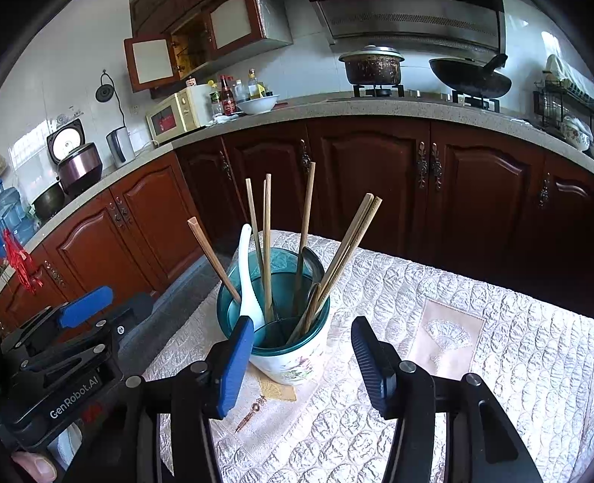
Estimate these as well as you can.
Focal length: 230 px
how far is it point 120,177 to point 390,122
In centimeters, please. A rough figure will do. 112 centimeters
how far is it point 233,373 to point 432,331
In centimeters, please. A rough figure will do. 30 centimeters
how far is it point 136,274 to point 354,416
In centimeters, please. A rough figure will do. 119 centimeters
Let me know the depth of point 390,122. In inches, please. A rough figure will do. 23 inches
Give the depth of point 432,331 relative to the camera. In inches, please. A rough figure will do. 11 inches
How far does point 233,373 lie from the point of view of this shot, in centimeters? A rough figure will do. 8 centimeters
